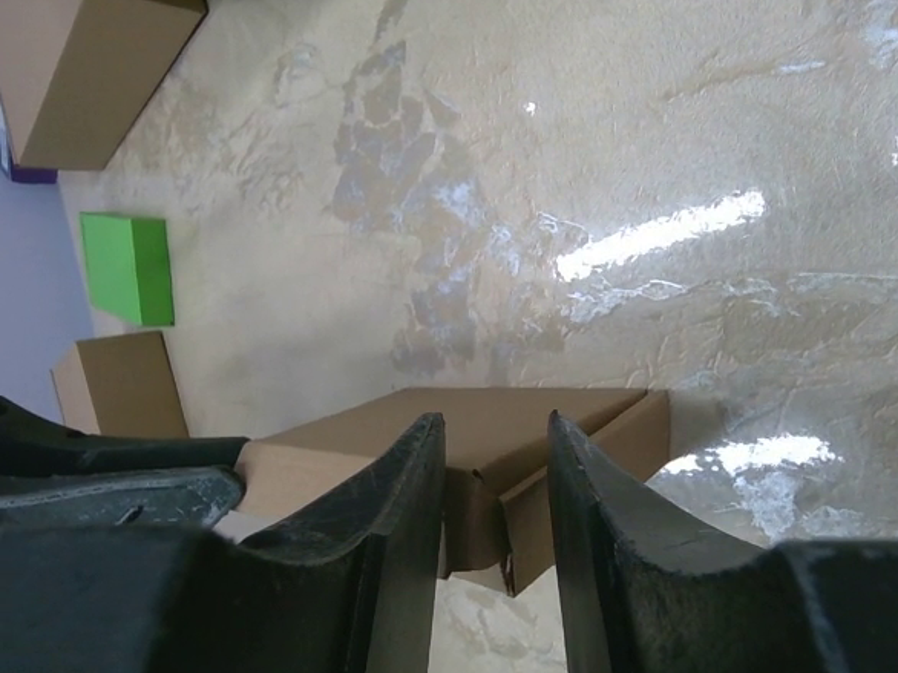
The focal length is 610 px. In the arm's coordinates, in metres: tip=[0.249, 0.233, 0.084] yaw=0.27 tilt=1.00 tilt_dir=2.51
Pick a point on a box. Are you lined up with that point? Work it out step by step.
Box: at (521, 416)
Where the gripper would land if it went straight down: (624, 391)
Offset right in the picture ≈ -0.020 m
Offset up in the picture ≈ -0.007 m
Picture right, in the arm's axes = (cos(yaw), sin(yaw)) = (cos(0.27), sin(0.27)) = (0.964, 0.267)
Picture up, in the arm's axes = (-sin(yaw), cos(yaw)) = (-0.267, 0.964)
Move = offset right × picture right + offset up × picture up = -0.020 × (0.964, 0.267) + (-0.007) × (-0.267, 0.964) = (-0.017, -0.012) m
Target = tip + move = (0.249, 0.233) + (-0.017, -0.012) = (0.232, 0.221) m
Length of the move = √((-0.017)² + (-0.012)²) = 0.021 m
Lined up (within 0.02 m)? 0.021 ≥ 0.02, so no
